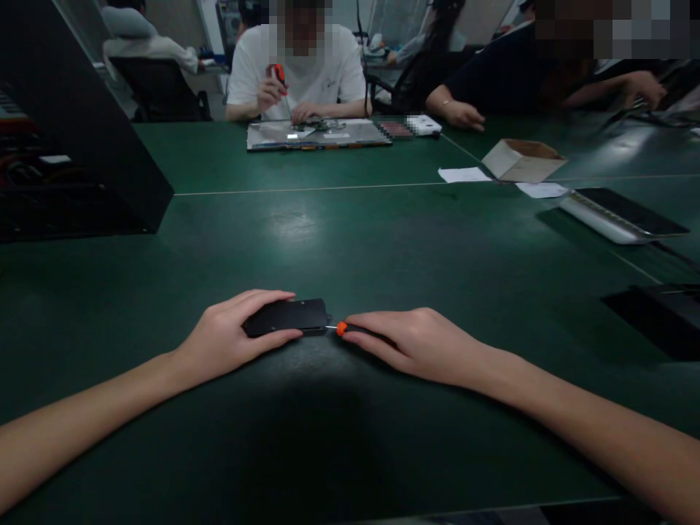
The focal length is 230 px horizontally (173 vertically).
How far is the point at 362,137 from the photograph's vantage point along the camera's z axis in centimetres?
73.5

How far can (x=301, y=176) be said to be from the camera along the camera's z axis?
0.53 metres

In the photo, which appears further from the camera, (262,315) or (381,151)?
(381,151)

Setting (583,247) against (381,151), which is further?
(381,151)

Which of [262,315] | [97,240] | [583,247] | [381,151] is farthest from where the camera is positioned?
[381,151]

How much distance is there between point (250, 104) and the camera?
72.1cm

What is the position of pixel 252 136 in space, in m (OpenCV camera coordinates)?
(-0.299, -0.514, 0.651)

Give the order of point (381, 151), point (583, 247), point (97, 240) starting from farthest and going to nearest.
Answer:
point (381, 151) > point (583, 247) > point (97, 240)

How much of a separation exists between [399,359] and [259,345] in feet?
0.45

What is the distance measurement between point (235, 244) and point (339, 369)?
290mm

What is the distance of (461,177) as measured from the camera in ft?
2.05

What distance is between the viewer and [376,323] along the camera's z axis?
233mm

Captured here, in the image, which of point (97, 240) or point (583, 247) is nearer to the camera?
point (97, 240)

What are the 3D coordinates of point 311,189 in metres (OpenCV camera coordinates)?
(-0.089, -0.215, 0.499)

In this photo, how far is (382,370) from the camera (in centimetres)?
26.2

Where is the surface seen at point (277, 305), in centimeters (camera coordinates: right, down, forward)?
(-8.3, 6.6, 24.5)

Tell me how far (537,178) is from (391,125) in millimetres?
514

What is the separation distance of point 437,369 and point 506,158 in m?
0.65

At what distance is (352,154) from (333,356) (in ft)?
2.16

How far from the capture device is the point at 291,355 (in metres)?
0.25

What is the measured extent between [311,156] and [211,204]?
0.34m

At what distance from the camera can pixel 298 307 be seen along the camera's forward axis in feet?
0.82

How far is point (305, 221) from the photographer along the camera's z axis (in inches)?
16.84
